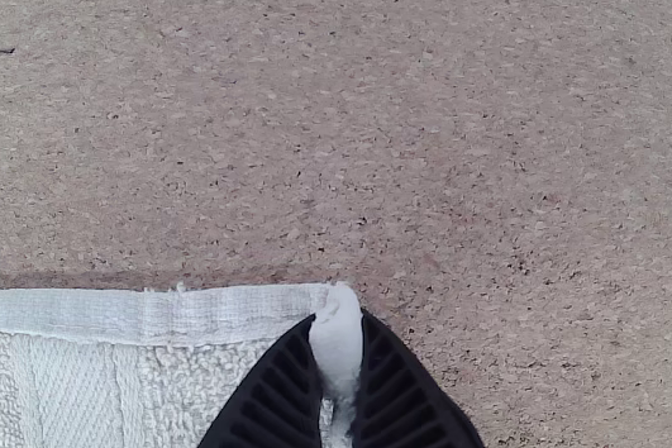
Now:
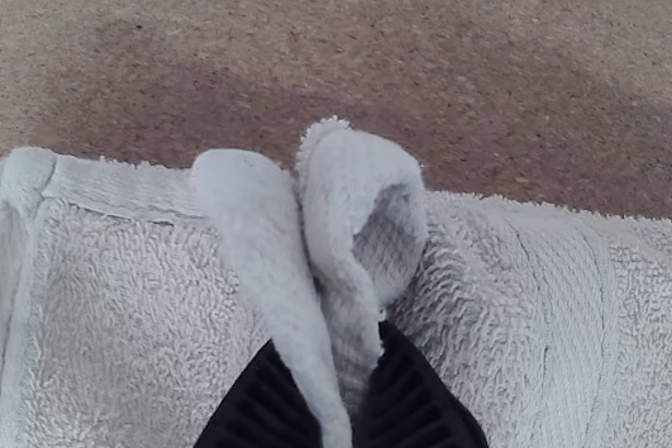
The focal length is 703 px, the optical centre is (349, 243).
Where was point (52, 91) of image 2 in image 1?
out of view
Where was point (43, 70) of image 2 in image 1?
out of view
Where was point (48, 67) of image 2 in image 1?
out of view
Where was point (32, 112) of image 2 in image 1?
out of view
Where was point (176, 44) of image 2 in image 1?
out of view
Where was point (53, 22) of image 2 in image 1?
out of view
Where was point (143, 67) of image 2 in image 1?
out of view
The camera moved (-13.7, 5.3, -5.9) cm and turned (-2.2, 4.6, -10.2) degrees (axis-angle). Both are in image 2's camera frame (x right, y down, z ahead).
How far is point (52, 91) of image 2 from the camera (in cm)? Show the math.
Same point in image 1: out of view, so can't triangulate
Depth by eye: about 16.5 cm
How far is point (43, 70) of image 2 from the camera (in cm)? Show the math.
Same point in image 1: out of view, so can't triangulate
Depth by eye: about 16.4 cm
